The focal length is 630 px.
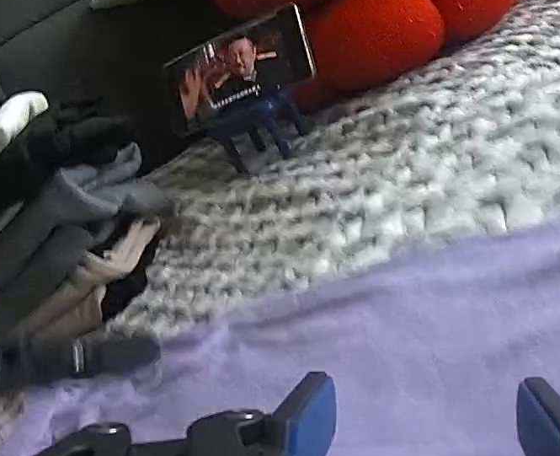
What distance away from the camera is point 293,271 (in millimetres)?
341

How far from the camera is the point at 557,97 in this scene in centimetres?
33.2

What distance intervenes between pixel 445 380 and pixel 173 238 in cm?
40.9

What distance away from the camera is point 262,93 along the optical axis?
579 millimetres

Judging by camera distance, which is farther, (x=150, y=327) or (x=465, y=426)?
(x=150, y=327)

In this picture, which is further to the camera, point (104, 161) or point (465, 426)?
point (104, 161)

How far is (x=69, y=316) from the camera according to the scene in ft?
1.666

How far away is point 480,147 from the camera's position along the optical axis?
0.334m

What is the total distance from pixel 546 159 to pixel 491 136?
0.180 ft

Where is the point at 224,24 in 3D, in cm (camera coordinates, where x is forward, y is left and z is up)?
(86.0, 8.7, 28.5)

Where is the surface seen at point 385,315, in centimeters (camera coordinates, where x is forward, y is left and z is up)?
(24.2, -4.1, -3.4)

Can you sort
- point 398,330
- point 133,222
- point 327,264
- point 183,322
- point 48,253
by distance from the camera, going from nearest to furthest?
point 398,330 → point 327,264 → point 183,322 → point 48,253 → point 133,222

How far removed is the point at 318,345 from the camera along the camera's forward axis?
9.77 inches

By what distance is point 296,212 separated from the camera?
0.453 metres

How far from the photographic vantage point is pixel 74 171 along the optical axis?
1.541ft

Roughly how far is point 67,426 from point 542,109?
0.325m

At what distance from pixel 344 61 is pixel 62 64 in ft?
1.387

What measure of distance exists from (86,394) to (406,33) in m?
0.428

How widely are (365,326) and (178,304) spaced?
0.228m

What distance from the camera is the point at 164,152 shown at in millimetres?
833

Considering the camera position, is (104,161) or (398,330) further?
(104,161)

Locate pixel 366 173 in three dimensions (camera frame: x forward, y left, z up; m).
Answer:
(0.447, -0.062, 0.039)

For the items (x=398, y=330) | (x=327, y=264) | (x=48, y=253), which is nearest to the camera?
(x=398, y=330)
